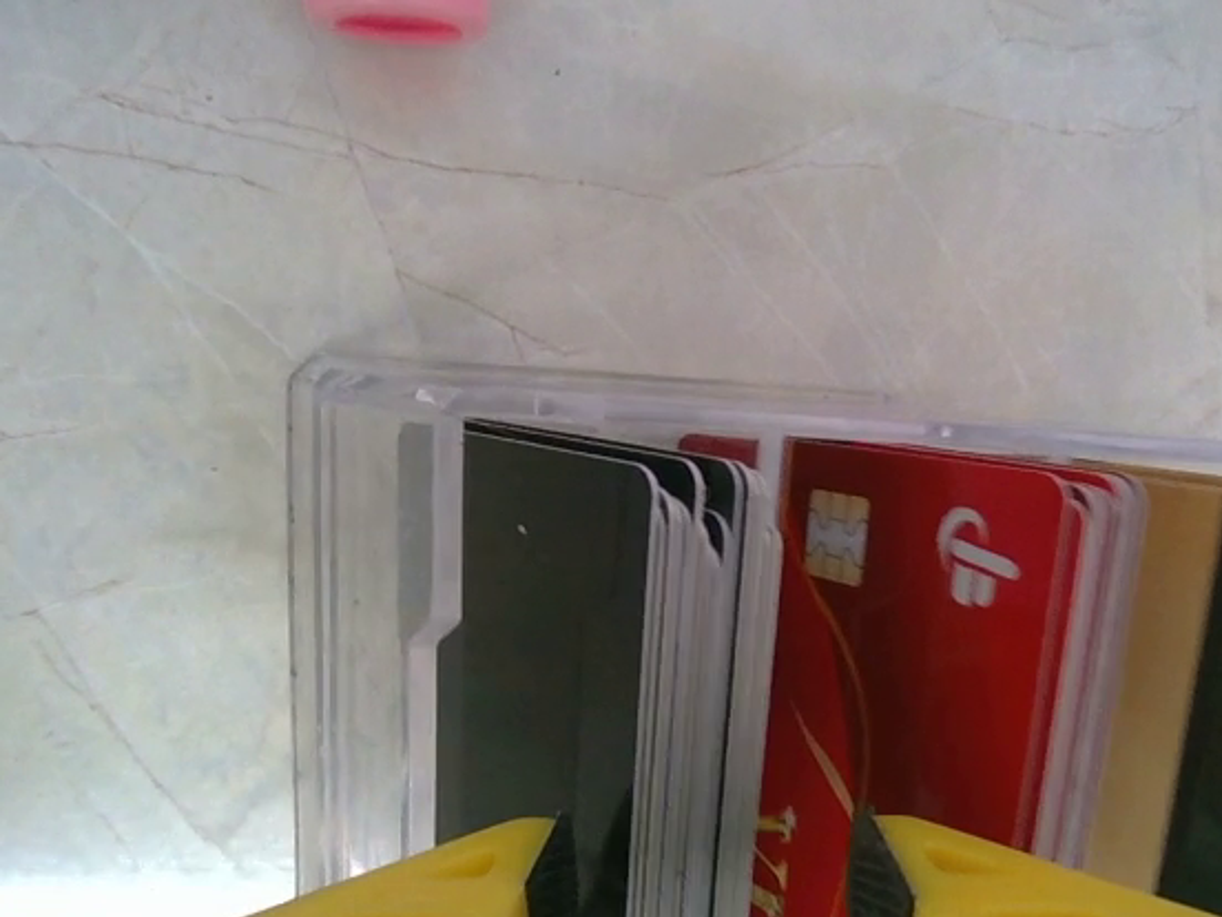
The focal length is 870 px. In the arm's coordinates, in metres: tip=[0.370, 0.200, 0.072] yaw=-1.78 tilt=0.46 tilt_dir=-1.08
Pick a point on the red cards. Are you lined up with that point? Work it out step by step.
Red cards: pixel (953, 665)
Where the gripper would land: (707, 857)
Offset right in the picture ≈ 0.028 m
Offset up in the picture ≈ 0.019 m
Picture right, in the arm's axes = (cos(yaw), sin(yaw)) = (cos(-1.78), sin(-1.78)) = (-0.208, -0.978)
Picture up, in the arm's axes = (-sin(yaw), cos(yaw)) = (0.978, -0.208)
Move = offset right × picture right + offset up × picture up = 0.028 × (-0.208, -0.978) + 0.019 × (0.978, -0.208) = (0.013, -0.031) m
New position = tip + move = (0.370, 0.200) + (0.013, -0.031) = (0.383, 0.169) m
Length of the move = √(0.013² + (-0.031)²) = 0.034 m
Lined up (within 0.02 m)? 0.034 ≥ 0.02, so no
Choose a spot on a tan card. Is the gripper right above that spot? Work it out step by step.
Tan card: pixel (1174, 707)
Where the gripper would land: (707, 857)
Offset right in the picture ≈ 0.050 m
Offset up in the picture ≈ 0.014 m
Picture right, in the arm's axes = (cos(yaw), sin(yaw)) = (cos(-1.78), sin(-1.78)) = (-0.208, -0.978)
Picture up, in the arm's axes = (-sin(yaw), cos(yaw)) = (0.978, -0.208)
Move = offset right × picture right + offset up × picture up = 0.050 × (-0.208, -0.978) + 0.014 × (0.978, -0.208) = (0.003, -0.052) m
New position = tip + move = (0.370, 0.200) + (0.003, -0.052) = (0.373, 0.148) m
Length of the move = √(0.003² + (-0.052)²) = 0.052 m
Lined up (within 0.02 m)? 0.052 ≥ 0.02, so no
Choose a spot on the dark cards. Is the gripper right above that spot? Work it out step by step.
Dark cards: pixel (556, 665)
Where the gripper would land: (707, 857)
Offset right in the picture ≈ -0.013 m
Offset up in the picture ≈ 0.020 m
Picture right, in the arm's axes = (cos(yaw), sin(yaw)) = (cos(-1.78), sin(-1.78)) = (-0.208, -0.978)
Picture up, in the arm's axes = (-sin(yaw), cos(yaw)) = (0.978, -0.208)
Move = offset right × picture right + offset up × picture up = -0.013 × (-0.208, -0.978) + 0.020 × (0.978, -0.208) = (0.022, 0.009) m
New position = tip + move = (0.370, 0.200) + (0.022, 0.009) = (0.392, 0.209) m
Length of the move = √(0.022² + 0.009²) = 0.024 m
Lined up (within 0.02 m)? 0.024 ≥ 0.02, so no
